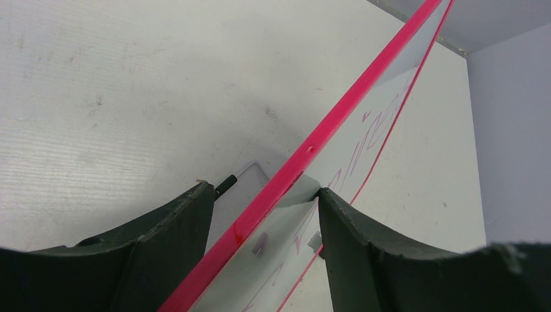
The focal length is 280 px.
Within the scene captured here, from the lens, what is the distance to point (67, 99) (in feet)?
0.83

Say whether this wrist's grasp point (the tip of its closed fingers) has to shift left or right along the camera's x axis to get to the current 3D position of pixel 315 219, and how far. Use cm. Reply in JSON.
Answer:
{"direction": "right", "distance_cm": 3.2}

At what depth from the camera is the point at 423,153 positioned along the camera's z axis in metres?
0.57

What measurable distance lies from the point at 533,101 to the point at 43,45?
0.91 meters

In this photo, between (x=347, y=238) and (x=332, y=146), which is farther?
(x=332, y=146)

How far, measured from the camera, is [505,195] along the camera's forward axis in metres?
0.68

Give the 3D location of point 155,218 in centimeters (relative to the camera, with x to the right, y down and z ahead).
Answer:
(-4.0, 2.0, 9.6)

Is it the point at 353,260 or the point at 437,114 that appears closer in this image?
the point at 353,260

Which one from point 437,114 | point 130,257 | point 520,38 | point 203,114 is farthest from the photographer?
point 520,38

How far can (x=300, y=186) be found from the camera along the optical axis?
0.12 metres

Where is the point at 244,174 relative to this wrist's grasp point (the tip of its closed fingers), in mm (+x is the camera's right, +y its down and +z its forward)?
(-30, 1, 191)

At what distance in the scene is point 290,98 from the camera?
0.40 meters

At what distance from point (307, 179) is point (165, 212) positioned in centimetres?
5.6

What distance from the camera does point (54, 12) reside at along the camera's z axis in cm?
25.7

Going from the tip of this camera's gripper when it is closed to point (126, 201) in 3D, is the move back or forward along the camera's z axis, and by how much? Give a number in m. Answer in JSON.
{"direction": "forward", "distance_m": 0.119}

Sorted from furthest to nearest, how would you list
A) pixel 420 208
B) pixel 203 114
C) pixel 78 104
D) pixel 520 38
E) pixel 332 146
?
pixel 520 38 > pixel 420 208 > pixel 203 114 > pixel 78 104 > pixel 332 146

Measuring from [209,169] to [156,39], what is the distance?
15.3cm

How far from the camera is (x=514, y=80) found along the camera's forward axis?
68.9 centimetres

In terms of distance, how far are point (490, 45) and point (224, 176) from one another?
817 mm

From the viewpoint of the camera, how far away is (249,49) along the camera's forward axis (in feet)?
1.21

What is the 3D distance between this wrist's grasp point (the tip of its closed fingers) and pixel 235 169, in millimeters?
190

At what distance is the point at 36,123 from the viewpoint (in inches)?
9.40

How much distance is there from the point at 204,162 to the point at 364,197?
270mm

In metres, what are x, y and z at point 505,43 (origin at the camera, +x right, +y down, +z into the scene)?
(0.593, -0.298, 0.712)

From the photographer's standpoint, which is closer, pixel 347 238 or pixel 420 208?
pixel 347 238

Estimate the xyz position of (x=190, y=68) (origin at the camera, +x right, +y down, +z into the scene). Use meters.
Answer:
(-0.096, -0.104, 0.322)

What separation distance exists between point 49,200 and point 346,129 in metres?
0.25
